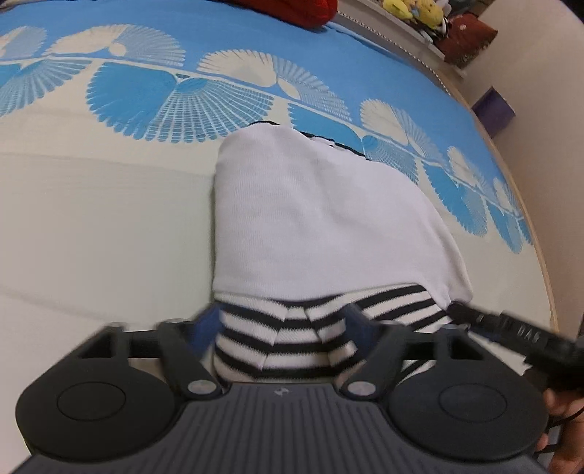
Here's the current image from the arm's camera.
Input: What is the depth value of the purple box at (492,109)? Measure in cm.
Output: It's roughly 98.4 centimetres from the lens.
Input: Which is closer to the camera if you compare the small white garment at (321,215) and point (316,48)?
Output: Looks like the small white garment at (321,215).
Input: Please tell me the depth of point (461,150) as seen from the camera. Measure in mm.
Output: I'd estimate 662 millimetres.
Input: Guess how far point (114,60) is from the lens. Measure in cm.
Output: It's roughly 27.7 centimetres from the lens.
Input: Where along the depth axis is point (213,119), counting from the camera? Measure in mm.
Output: Its depth is about 306 millimetres.
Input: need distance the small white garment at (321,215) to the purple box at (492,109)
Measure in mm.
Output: Just about 1499 millimetres.
